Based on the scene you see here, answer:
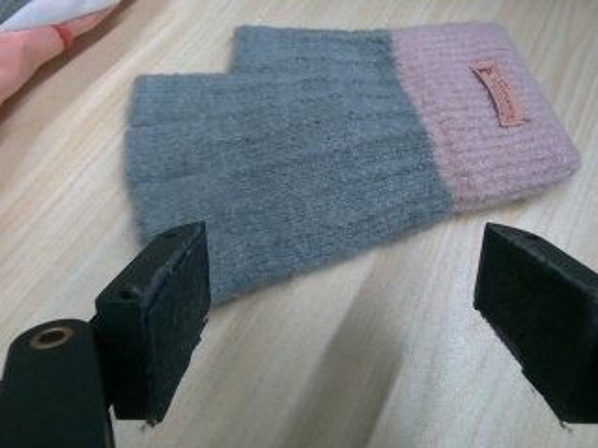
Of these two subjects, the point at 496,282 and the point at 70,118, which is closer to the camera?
the point at 496,282

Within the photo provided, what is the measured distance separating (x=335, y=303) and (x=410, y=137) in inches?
2.49

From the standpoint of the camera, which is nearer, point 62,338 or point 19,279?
point 62,338

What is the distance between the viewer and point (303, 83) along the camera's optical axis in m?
0.155

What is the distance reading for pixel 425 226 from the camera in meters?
0.143

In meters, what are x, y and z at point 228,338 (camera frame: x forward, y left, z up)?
(0.123, 0.021, -0.035)

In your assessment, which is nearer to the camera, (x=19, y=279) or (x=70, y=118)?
(x=19, y=279)

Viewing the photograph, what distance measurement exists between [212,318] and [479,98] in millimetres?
123

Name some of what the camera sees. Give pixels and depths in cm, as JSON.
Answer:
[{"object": "pink cuff", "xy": [456, 118], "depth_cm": 14.4}]

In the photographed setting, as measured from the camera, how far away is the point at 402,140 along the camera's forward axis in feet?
0.461

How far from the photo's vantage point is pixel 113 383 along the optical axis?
0.068 m

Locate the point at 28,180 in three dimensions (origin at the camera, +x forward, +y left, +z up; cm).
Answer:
(13.9, 9.1, 1.5)

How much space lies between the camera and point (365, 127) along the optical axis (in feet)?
0.465

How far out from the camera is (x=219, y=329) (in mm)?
123

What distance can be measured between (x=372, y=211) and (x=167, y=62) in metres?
0.104

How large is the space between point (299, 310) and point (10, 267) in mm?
90

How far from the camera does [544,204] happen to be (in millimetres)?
151

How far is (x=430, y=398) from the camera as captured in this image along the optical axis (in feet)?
0.393
